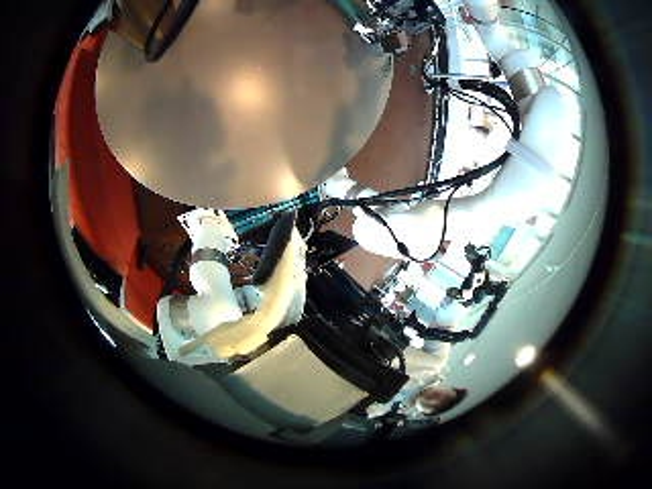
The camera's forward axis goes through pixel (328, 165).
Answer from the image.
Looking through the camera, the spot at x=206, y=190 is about 28.5 cm away.
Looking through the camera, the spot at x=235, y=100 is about 27.2 cm away.
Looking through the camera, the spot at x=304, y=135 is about 38.3 cm away.
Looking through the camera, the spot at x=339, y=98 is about 40.7 cm away.
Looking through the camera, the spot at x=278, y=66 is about 29.5 cm away.
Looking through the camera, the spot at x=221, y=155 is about 28.6 cm away.
